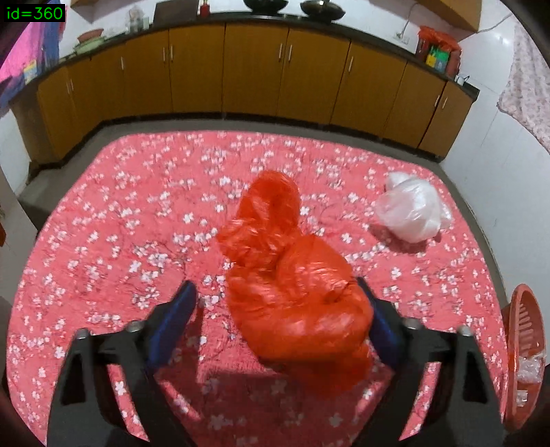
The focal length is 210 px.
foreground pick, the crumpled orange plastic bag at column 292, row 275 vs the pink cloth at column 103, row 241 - the crumpled orange plastic bag
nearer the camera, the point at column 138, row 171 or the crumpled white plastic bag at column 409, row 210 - the crumpled white plastic bag at column 409, row 210
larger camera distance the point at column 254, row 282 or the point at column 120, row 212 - the point at column 120, row 212
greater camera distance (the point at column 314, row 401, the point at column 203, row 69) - the point at column 203, row 69
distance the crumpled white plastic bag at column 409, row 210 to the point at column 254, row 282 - 13.1cm
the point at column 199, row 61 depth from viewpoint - 99.5cm
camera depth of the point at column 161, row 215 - 16.2cm
